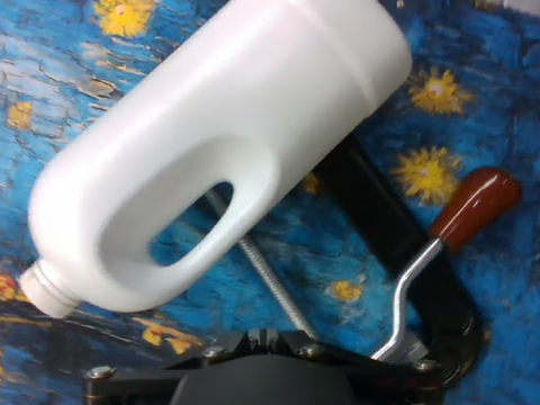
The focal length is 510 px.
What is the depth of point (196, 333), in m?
0.429
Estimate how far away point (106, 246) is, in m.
0.310
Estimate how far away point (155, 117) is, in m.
0.312
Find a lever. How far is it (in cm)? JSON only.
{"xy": [488, 192], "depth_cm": 39.0}
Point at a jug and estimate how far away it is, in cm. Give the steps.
Pixel: (290, 66)
Edge pixels: (141, 81), (261, 215)
Apparent size = sqrt((261 - 141)**2 + (215 - 81)**2) = 180 px
Actual size ~ 11.6 cm
Distance from the camera = focal length * actual size / apparent size = 510 * 11.6 / 180 = 32.9 cm
